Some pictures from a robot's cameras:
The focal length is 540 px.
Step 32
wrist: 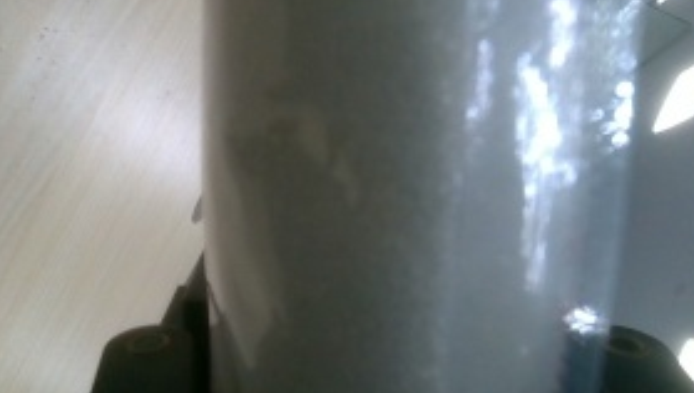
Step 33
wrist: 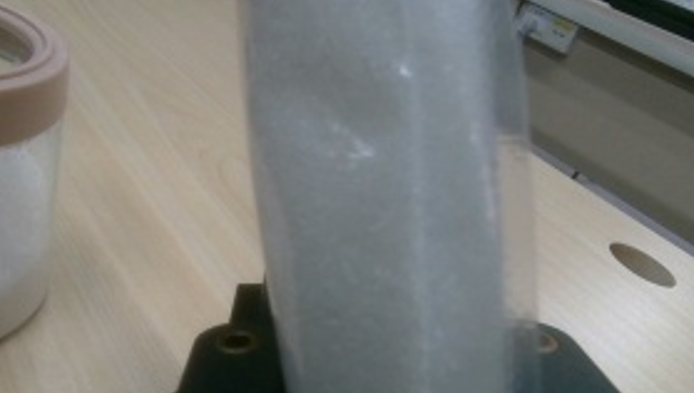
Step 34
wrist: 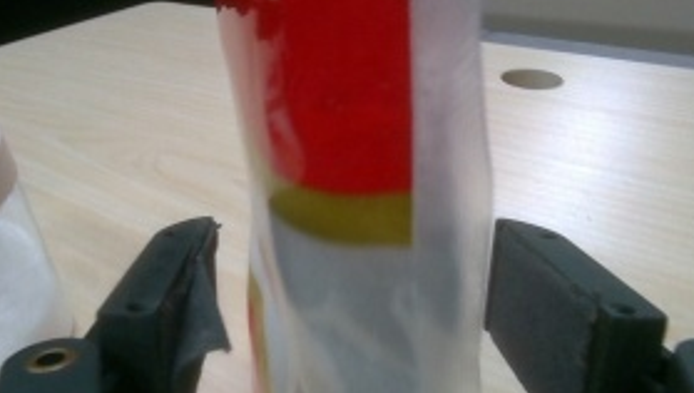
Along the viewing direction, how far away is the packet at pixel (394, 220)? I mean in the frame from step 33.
Around 6.1 cm.
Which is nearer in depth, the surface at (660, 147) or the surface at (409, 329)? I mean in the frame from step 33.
The surface at (409, 329) is the nearer one.
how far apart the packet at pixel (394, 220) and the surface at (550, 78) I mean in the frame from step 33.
roughly 88.3 cm
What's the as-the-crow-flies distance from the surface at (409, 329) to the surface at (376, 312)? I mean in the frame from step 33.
Looks like 0.4 cm.
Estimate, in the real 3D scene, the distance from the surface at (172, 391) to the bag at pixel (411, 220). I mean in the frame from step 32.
Roughly 3.7 cm in a straight line.
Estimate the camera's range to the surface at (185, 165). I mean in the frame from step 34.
Roughly 35.2 cm from the viewpoint.
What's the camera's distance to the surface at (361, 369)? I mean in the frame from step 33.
I'd say 6.2 cm.
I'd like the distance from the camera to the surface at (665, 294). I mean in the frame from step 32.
About 175.7 cm.
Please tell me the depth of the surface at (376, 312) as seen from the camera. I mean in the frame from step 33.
Looks like 6.1 cm.
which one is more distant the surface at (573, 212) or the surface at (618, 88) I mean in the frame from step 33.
Looks like the surface at (618, 88).
